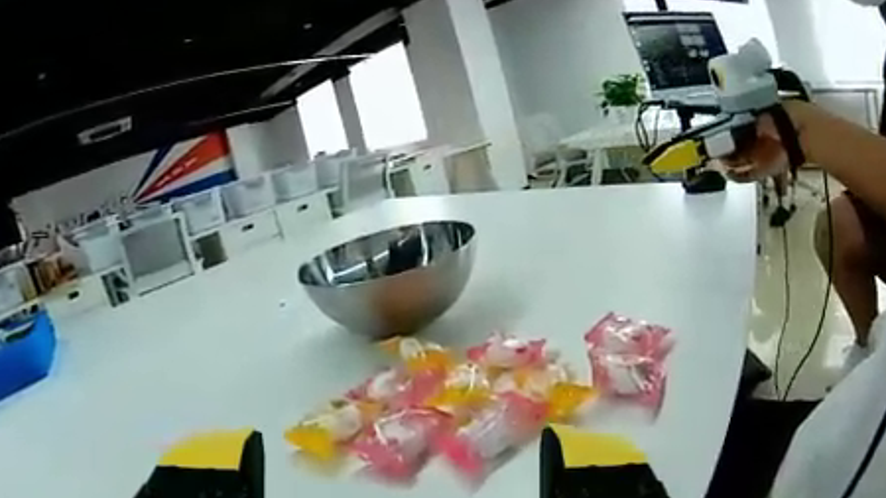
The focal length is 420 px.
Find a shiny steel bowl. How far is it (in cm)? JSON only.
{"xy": [386, 282], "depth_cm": 36.1}
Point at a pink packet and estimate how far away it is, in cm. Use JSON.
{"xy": [627, 347], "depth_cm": 27.8}
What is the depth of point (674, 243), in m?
0.464
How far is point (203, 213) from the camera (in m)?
2.292
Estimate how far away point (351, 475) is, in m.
0.247
